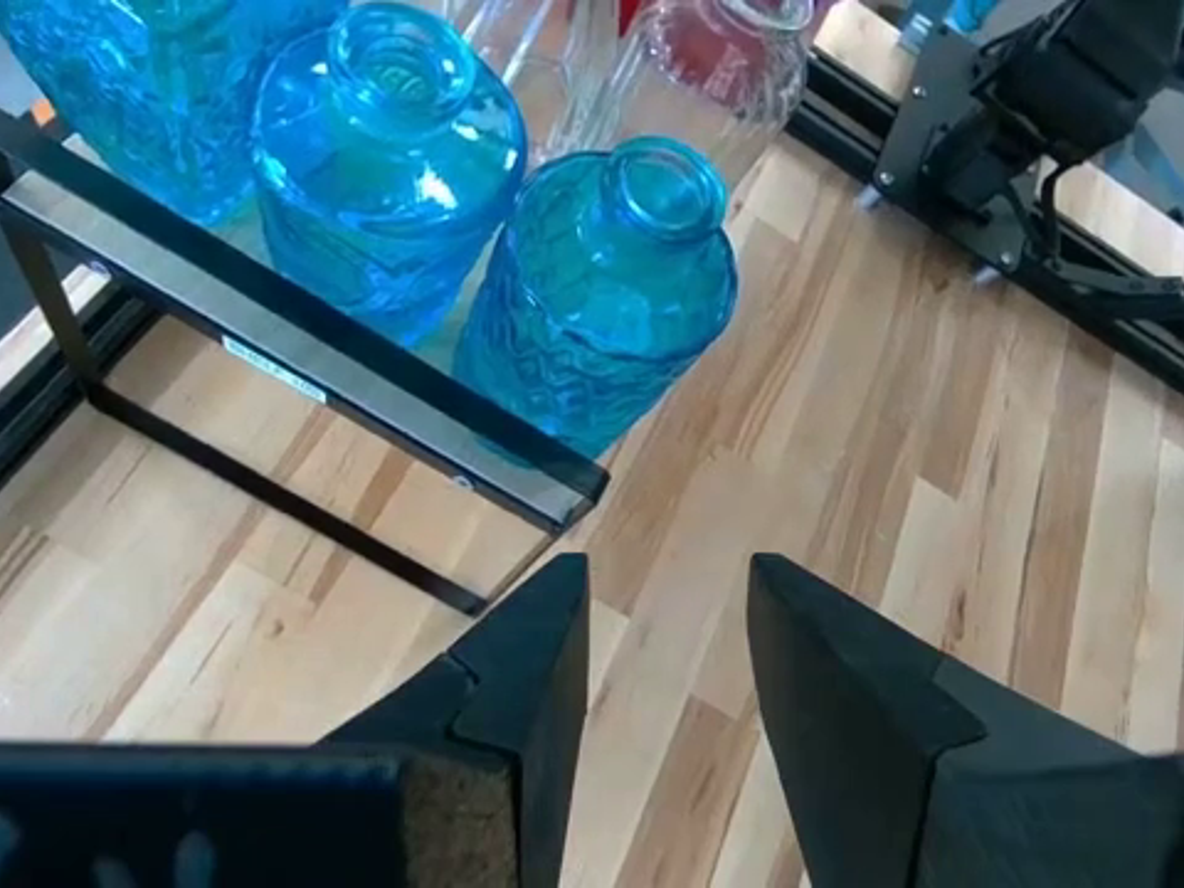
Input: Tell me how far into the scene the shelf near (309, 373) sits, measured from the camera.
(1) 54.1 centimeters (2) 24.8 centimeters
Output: 2
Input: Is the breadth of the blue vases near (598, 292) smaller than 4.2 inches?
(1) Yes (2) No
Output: 1
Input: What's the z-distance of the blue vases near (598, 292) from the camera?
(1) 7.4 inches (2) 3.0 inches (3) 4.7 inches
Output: 1
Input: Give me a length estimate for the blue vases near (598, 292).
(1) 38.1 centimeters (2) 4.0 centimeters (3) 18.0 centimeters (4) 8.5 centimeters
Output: 4
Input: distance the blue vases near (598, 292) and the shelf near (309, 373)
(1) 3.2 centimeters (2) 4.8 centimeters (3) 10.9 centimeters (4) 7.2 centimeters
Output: 3
